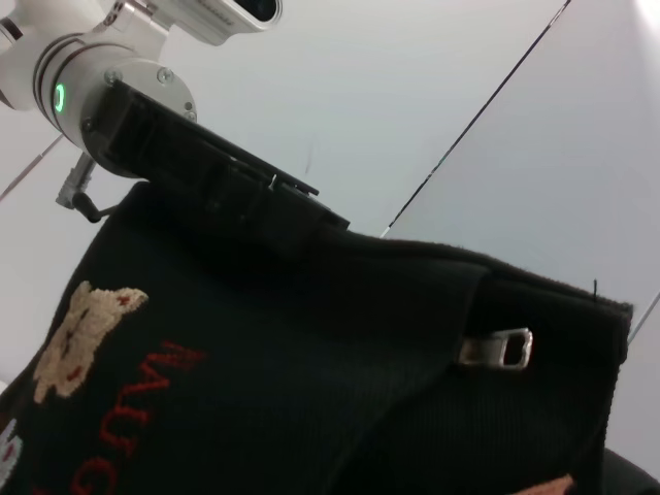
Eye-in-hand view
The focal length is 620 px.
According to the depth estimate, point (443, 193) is 81.4 cm from the camera.
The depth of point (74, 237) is 63.1 cm.
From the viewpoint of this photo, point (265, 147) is 71.5 cm away.
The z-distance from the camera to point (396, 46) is 77.8 cm.
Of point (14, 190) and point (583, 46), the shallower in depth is point (14, 190).
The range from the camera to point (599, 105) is 75.9 cm.
